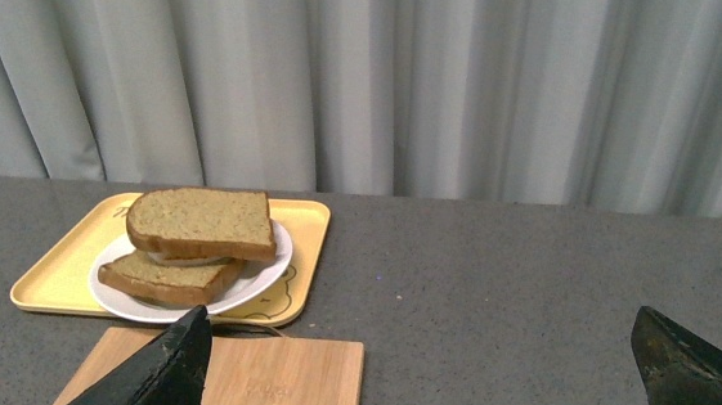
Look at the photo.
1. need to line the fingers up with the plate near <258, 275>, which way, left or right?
left
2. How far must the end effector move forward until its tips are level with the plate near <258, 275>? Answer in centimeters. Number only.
33.7
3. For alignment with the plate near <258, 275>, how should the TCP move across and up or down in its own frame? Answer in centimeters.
12.1 left; 25.3 down
